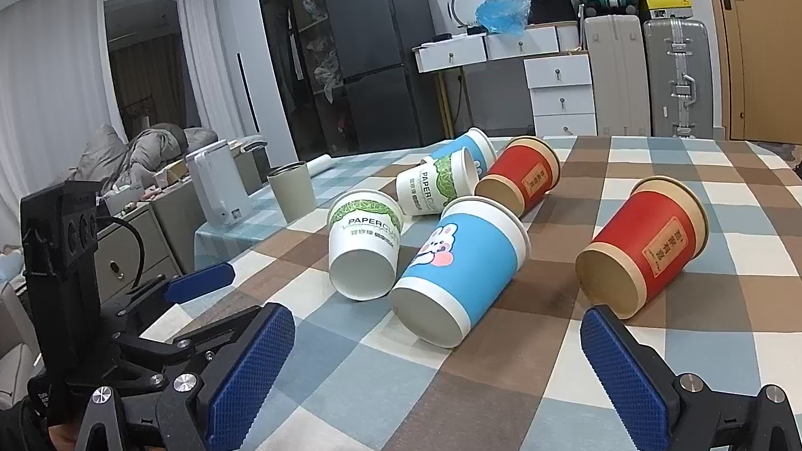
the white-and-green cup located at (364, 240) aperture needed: 6.1 cm
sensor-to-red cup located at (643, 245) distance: 18.3 cm
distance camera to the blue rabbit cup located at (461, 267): 21.4 cm
